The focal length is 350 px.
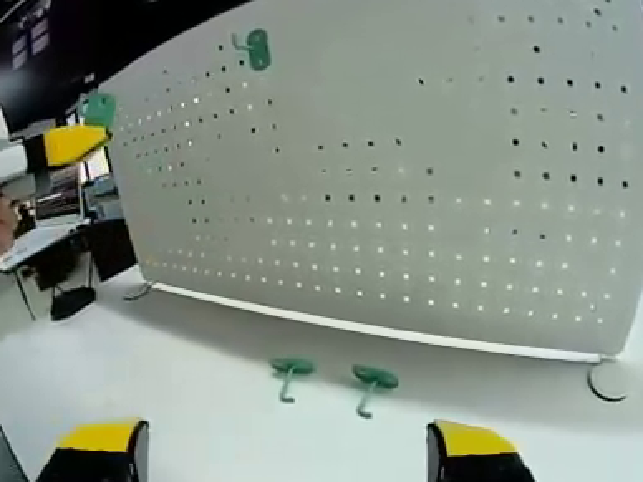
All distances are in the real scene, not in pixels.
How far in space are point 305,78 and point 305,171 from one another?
0.308 ft

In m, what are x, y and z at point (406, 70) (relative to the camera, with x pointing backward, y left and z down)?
(-0.268, -0.075, -0.145)

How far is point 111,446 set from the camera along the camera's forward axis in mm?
73

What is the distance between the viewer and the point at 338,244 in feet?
1.191

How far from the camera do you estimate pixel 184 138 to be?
410 millimetres

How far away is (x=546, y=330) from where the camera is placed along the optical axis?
0.284m

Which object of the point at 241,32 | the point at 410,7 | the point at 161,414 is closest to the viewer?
the point at 410,7

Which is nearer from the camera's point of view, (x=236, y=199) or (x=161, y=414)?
(x=161, y=414)

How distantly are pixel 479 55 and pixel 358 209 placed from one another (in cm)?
18.4

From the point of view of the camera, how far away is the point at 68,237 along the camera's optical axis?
2.140 ft

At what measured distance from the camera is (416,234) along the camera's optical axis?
0.319 metres

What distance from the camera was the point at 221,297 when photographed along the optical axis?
1.602 feet

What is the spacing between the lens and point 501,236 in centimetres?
28.1

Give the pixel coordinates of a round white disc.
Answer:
(607, 381)

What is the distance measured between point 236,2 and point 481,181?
392.3cm

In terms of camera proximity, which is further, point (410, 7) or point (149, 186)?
point (149, 186)

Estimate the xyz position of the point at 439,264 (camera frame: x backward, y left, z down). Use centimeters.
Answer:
(-31.7, -11.2, 2.1)

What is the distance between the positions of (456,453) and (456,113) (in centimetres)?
26.0
